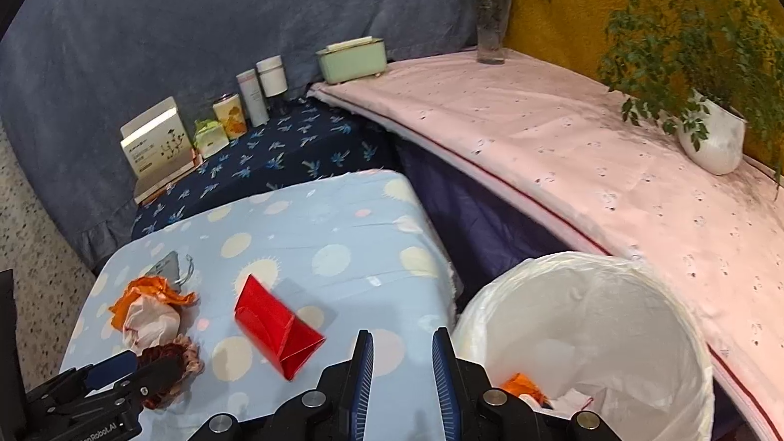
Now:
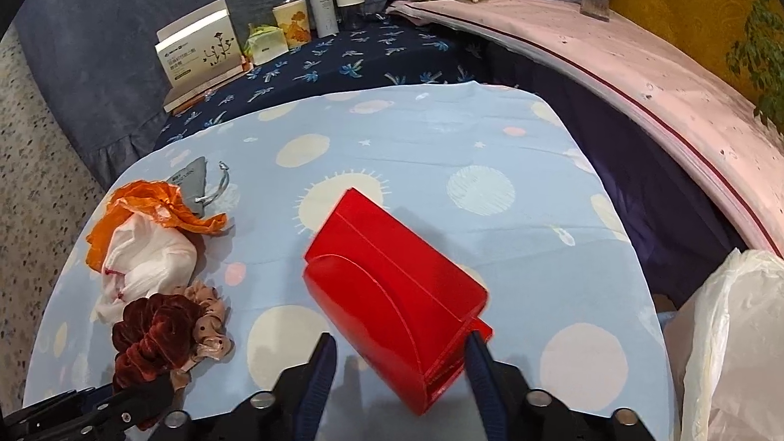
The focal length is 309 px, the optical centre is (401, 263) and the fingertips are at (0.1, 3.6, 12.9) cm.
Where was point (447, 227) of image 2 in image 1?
[308, 286]
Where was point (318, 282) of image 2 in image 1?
[242, 323]
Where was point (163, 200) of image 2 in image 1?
[158, 287]
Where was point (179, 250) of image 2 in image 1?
[169, 316]
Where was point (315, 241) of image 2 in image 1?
[238, 302]
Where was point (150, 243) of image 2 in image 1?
[152, 312]
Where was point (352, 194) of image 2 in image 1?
[250, 278]
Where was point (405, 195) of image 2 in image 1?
[289, 269]
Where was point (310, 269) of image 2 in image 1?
[238, 316]
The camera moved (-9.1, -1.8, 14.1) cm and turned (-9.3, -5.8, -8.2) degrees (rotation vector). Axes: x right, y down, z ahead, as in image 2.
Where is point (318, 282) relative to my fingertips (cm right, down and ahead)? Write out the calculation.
Same point in image 1: (242, 323)
Lens distortion: too large to triangulate
Depth by eye ≈ 13.5 cm
Right of the camera ≈ -3.8 cm
Down from the camera ≈ 0.9 cm
Offset = (right, down, depth) - fingertips = (-3.8, 0.9, 13.5) - (0.1, 3.6, 12.9) = (-3.9, -2.7, 0.6) cm
Would the fingertips close on that exact spot? no
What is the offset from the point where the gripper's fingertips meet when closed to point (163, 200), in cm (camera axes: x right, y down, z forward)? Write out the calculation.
Same point in image 1: (158, 287)
Lens distortion: too large to triangulate
Depth by eye ≈ 15.2 cm
Right of the camera ≈ -15.4 cm
Down from the camera ≈ -4.1 cm
Offset = (right, down, depth) - fingertips = (-15.4, -4.1, 15.2) - (0.1, 3.6, 12.9) = (-15.5, -7.7, 2.3) cm
Would the fingertips close on that exact spot? no
